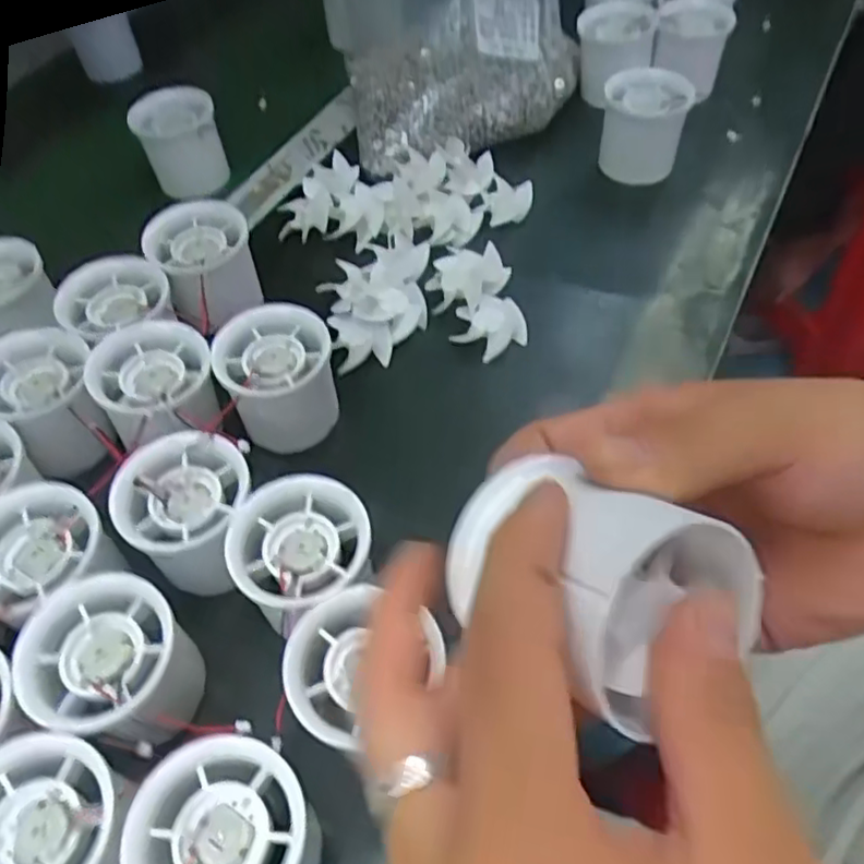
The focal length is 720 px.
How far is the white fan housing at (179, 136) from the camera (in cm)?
49.9
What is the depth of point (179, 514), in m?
0.29
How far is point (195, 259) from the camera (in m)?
0.39
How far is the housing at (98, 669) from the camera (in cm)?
27.8
